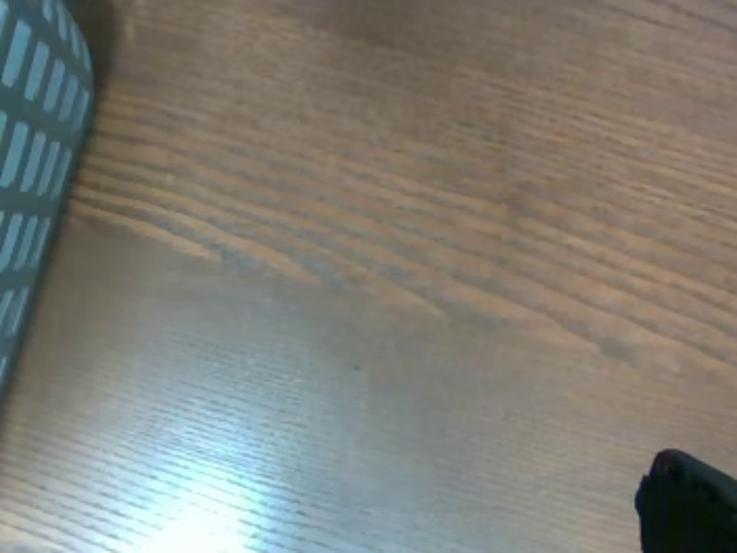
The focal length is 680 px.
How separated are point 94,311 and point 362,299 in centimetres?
15.4

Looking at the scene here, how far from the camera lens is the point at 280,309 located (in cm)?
38.7

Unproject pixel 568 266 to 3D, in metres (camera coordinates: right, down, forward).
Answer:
(0.113, -0.006, 0.399)

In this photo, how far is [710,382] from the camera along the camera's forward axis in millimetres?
404

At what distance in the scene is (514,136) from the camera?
39.7cm

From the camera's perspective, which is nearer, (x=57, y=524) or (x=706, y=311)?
(x=57, y=524)

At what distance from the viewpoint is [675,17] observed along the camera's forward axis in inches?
15.90

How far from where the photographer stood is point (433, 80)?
1.292 ft

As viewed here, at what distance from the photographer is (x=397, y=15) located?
0.393m

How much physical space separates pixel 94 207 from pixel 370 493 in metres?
0.228

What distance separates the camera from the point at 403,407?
39.2cm

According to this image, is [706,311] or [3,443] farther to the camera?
[706,311]

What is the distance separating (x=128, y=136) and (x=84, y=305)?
101 mm

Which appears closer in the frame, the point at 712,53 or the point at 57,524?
the point at 57,524

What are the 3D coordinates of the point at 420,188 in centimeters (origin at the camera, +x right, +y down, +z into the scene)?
(2.9, -5.1, 39.3)

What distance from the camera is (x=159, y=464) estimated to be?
382 millimetres

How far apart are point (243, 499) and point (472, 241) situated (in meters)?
0.197

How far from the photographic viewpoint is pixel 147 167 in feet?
1.252

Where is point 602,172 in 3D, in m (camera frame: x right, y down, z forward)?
(0.133, -0.060, 0.400)

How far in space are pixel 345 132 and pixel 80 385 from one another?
211 millimetres

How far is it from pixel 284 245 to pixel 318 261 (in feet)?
0.070
